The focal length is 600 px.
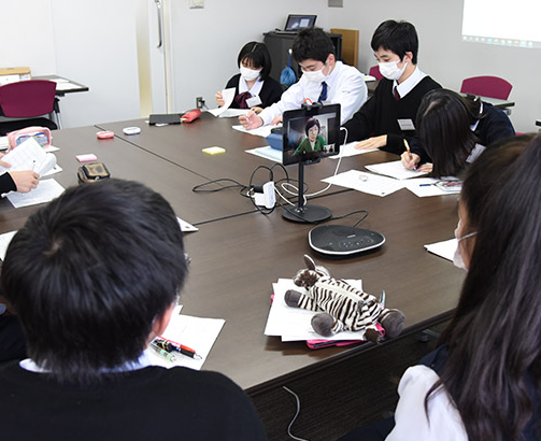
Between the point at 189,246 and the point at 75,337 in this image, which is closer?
the point at 75,337

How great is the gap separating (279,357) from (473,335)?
545 millimetres

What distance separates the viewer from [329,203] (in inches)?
89.0

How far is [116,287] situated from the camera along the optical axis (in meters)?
0.75

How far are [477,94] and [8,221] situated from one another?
3515 mm

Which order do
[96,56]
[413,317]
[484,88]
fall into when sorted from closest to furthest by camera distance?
1. [413,317]
2. [484,88]
3. [96,56]

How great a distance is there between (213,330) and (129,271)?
69cm

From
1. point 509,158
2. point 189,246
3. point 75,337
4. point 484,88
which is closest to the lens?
point 75,337

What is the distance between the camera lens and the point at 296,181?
2549 mm

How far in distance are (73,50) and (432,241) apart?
4386 millimetres

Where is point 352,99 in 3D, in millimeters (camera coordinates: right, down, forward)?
(479, -708, 3519)

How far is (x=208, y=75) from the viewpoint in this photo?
241 inches

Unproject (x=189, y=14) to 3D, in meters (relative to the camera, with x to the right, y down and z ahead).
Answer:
(-0.77, -1.97, 5.80)

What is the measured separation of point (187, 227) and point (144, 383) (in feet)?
4.20

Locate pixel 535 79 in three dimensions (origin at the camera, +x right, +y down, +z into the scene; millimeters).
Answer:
(2036, -1088, 4579)

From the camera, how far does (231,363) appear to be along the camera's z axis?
4.29ft

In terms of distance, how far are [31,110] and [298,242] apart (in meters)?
3.18

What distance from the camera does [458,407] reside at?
0.87 m

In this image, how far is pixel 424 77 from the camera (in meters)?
3.25

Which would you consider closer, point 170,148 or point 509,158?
point 509,158

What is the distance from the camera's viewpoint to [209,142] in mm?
3197

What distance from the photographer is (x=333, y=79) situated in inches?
143

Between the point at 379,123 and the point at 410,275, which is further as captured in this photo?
the point at 379,123
